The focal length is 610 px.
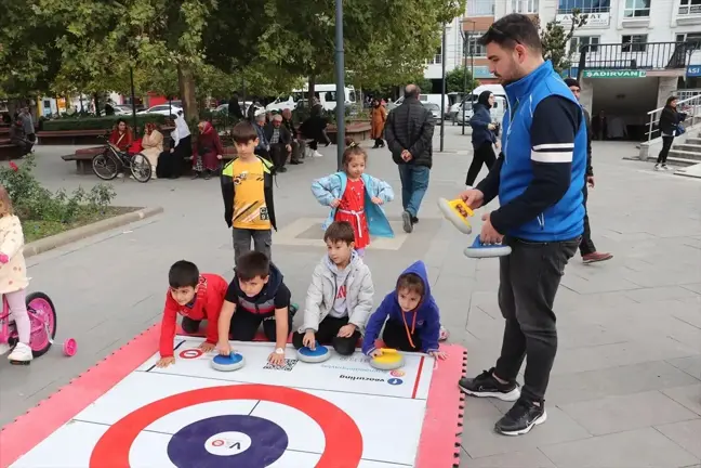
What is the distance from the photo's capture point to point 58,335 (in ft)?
15.8

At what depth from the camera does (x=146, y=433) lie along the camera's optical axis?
329cm

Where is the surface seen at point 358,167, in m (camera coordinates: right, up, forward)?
(0.07, 0.59, 5.46)

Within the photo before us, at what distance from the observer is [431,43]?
1698 cm

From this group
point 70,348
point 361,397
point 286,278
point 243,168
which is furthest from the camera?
point 286,278

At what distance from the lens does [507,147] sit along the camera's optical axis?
3.12m

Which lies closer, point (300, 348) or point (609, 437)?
point (609, 437)

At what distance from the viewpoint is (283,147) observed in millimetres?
15211

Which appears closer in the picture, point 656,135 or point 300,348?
point 300,348

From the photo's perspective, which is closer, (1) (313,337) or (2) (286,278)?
(1) (313,337)

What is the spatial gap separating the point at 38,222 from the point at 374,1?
27.7 feet

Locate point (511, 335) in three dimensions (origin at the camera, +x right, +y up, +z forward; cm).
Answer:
(96, -60, 364)

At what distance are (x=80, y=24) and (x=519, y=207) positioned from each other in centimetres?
1103

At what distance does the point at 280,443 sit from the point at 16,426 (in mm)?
1522

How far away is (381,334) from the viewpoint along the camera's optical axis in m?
4.65

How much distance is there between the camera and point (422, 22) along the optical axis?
1488 centimetres

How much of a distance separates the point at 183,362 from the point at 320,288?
3.52 feet

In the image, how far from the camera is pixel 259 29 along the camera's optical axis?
14.1m

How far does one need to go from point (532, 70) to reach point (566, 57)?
28481 millimetres

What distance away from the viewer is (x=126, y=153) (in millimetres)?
13844

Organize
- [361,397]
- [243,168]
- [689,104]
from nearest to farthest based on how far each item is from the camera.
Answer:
[361,397] < [243,168] < [689,104]

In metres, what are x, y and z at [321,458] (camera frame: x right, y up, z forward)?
(-0.14, -1.12, 3.06)

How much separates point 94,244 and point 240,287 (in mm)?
4271
